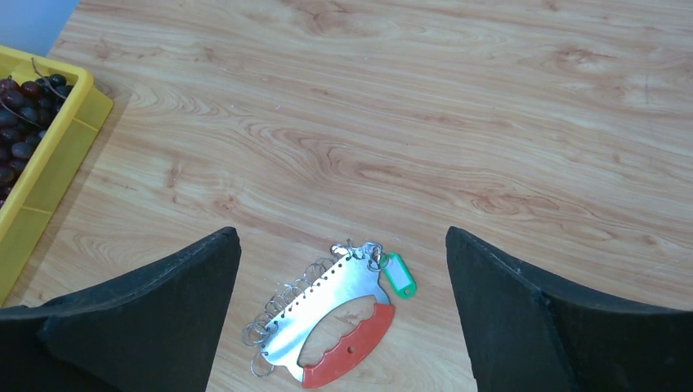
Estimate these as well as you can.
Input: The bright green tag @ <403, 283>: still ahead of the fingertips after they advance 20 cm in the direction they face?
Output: No.
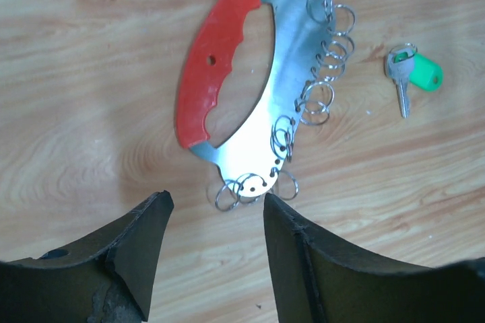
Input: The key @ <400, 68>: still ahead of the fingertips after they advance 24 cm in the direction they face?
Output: No.
